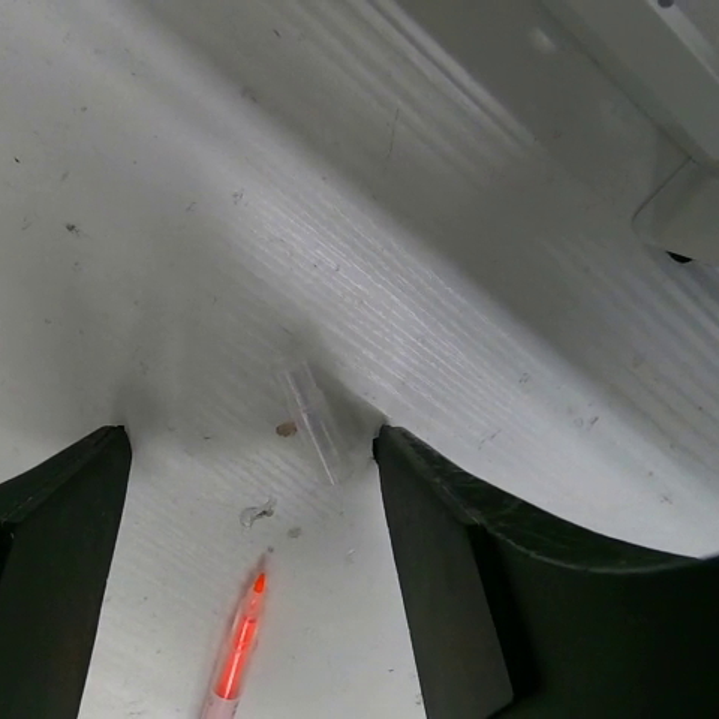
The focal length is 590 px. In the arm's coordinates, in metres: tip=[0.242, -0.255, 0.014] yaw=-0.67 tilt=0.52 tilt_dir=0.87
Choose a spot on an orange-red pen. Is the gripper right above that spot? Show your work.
Orange-red pen: pixel (235, 665)
Spot straight below the gripper: (252, 428)
Offset right in the image ≈ -0.006 m
Offset up in the image ≈ -0.079 m
Image right, in the arm's axes = (cos(yaw), sin(yaw)) = (cos(-0.67), sin(-0.67)) = (0.784, -0.621)
Image up, in the arm's axes = (-sin(yaw), cos(yaw)) = (0.621, 0.784)
Move = offset right · image right + offset up · image up = -0.006 · (0.784, -0.621) + (-0.079) · (0.621, 0.784) = (-0.054, -0.058) m
Goal = tip + move = (0.242, -0.255) + (-0.054, -0.058) = (0.188, -0.313) m
Length of the move = √((-0.054)² + (-0.058)²) = 0.079 m
Lined up (within 0.02 m)? 0.079 ≥ 0.02, so no
